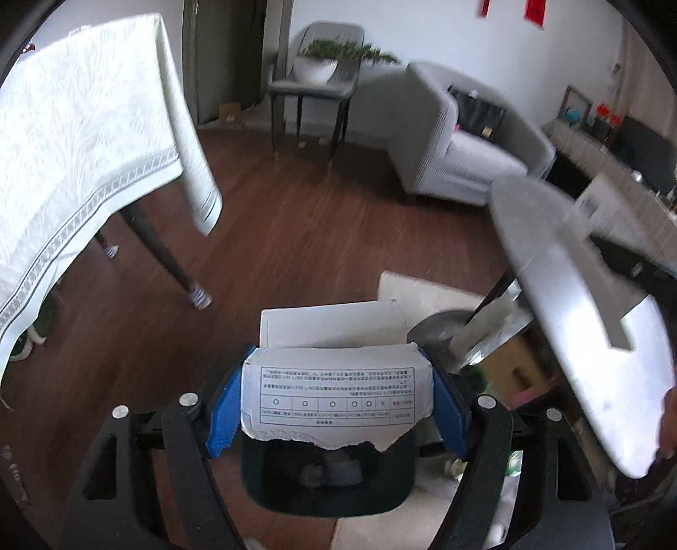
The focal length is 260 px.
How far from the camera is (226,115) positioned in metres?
1.57

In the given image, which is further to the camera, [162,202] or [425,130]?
[162,202]

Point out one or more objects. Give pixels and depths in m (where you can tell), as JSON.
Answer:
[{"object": "dark bin", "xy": [271, 495]}, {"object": "grey armchair", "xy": [466, 148], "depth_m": 0.827}, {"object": "pale cloth", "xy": [85, 148]}, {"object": "potted plant", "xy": [322, 72], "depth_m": 0.960}, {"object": "pale rug", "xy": [423, 292], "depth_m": 0.807}]

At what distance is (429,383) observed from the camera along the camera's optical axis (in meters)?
0.09

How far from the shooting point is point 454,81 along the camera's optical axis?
94.1cm

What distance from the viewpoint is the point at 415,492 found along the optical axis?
16.84 inches

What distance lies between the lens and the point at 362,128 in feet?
4.71

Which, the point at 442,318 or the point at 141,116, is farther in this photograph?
the point at 442,318

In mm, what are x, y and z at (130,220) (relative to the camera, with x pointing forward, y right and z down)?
(377, -399, -117)

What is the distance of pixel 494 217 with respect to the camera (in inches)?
8.03

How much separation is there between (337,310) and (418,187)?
0.98 m

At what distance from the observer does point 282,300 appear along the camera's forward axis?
0.73 m

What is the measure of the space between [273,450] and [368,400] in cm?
48.6

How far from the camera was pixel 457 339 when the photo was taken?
517mm

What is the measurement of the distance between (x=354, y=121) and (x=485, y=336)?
147.2cm

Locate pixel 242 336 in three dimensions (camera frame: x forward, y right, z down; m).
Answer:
(0.641, -0.247, 0.147)

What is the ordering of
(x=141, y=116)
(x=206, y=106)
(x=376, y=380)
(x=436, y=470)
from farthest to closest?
(x=206, y=106), (x=436, y=470), (x=141, y=116), (x=376, y=380)
